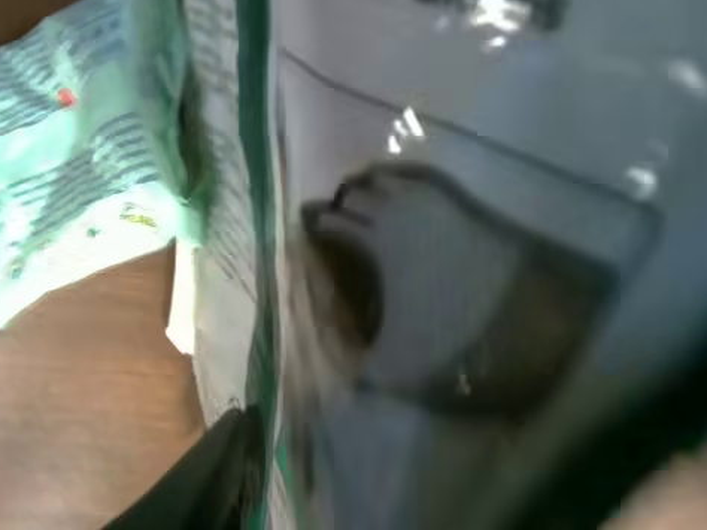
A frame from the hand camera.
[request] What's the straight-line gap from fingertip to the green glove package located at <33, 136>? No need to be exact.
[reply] Approximately 14 cm.
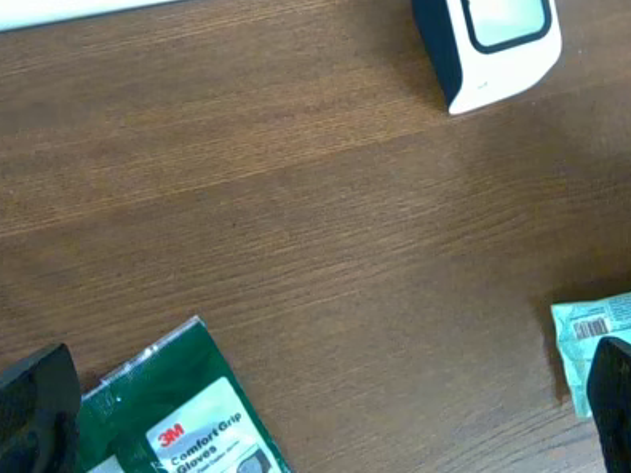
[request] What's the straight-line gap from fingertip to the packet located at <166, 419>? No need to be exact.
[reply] Approximately 29 cm.
